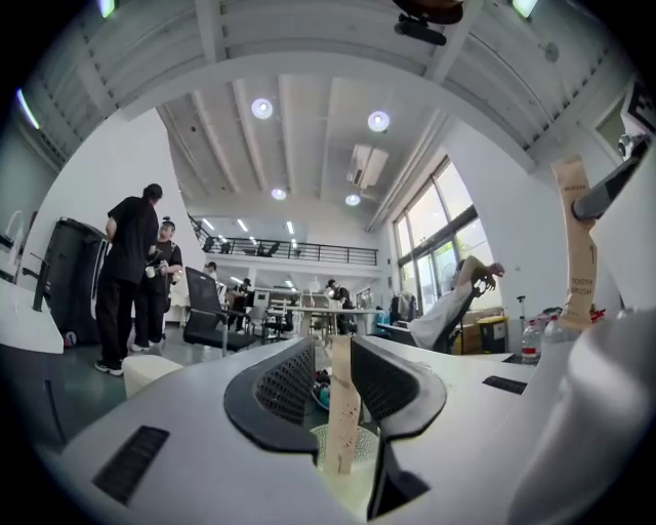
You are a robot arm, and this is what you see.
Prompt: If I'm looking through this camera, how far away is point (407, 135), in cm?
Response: Around 330.7 centimetres.

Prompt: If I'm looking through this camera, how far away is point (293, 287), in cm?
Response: Around 612.1 centimetres.

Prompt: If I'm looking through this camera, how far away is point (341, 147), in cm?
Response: Around 403.2 centimetres.

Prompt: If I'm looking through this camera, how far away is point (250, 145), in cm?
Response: Around 375.5 centimetres.

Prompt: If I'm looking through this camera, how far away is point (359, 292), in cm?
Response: Around 645.9 centimetres.

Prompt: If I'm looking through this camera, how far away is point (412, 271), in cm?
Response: Around 445.7 centimetres.

